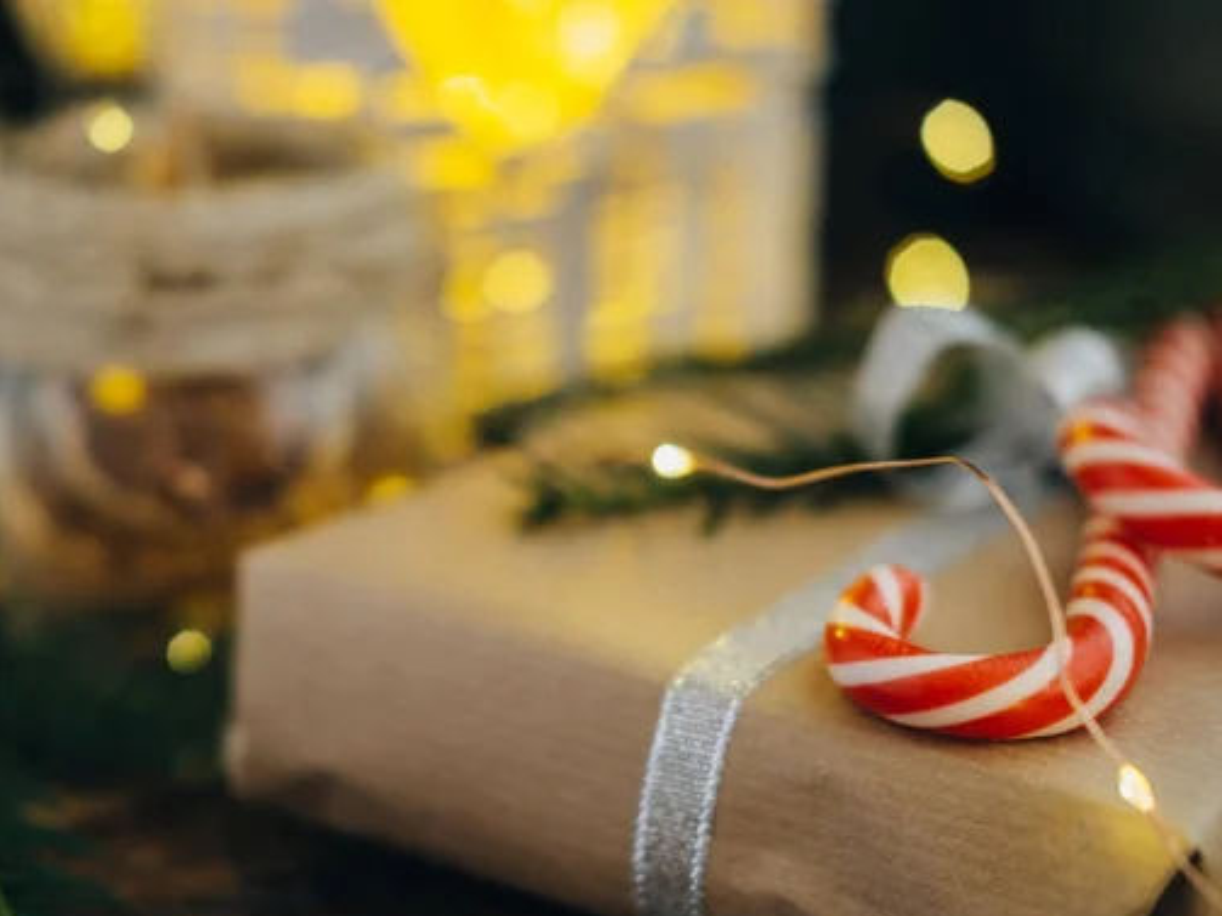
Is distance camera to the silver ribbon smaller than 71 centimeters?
yes
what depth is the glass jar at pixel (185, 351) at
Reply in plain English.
It's about 44.6 centimeters away.
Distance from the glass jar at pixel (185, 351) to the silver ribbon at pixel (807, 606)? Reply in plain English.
Best guess: 12.2 centimeters.
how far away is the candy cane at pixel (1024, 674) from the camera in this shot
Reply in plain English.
Approximately 33.7 centimeters.
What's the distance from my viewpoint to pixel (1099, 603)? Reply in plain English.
It's about 35.4 centimeters away.
